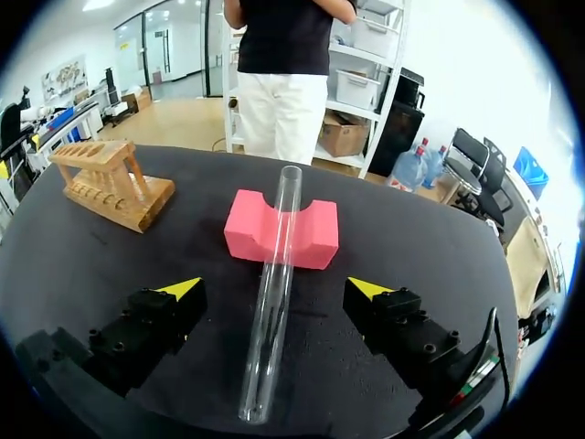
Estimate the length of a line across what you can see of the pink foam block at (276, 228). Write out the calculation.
True span ~ 7.8 cm
Edge pixels: (226, 222), (338, 237)
Span in the image = sqrt((338 - 226)**2 + (237 - 222)**2) = 113 px
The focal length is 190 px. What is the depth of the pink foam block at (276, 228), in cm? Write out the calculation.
Distance from the camera = focal length * true span / span in the image = 190 * 7.8 / 113 = 13.1 cm
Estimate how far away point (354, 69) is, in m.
1.206
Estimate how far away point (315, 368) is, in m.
0.099
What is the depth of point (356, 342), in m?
0.112
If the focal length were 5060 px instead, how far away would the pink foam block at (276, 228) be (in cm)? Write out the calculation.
Distance from the camera = focal length * true span / span in the image = 5060 * 7.8 / 113 = 349.3 cm
